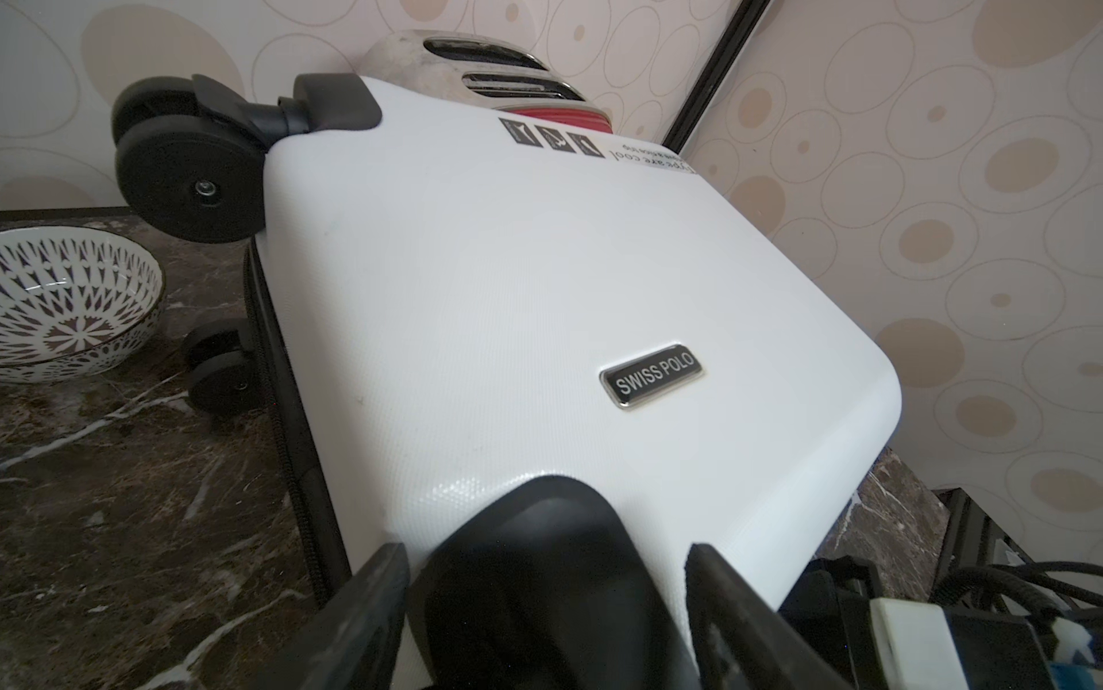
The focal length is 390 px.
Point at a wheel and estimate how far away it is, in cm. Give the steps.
Pixel: (189, 166)
Opposite edges: (189, 115), (189, 240)
Apparent size = 240 − 115 = 125 px
True size ≈ 5.2 cm
Distance from the camera = focal length × true size ÷ apparent size = 390 × 5.2 ÷ 125 = 16.2 cm
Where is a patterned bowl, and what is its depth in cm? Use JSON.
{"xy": [89, 312], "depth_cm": 28.9}
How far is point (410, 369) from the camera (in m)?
0.11
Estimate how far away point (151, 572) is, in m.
0.23
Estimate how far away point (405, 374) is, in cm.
11.3
